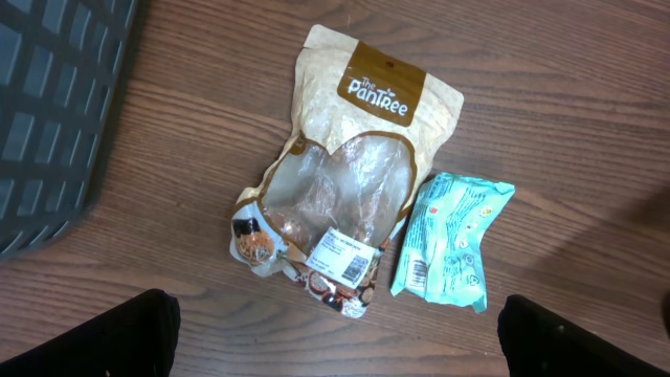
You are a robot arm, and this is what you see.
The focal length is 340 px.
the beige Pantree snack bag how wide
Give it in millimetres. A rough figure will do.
About 119 mm.
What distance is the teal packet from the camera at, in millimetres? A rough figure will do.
About 285 mm.
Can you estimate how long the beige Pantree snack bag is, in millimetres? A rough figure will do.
About 212 mm.
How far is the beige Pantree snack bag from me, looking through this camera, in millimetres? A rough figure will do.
About 276 mm.
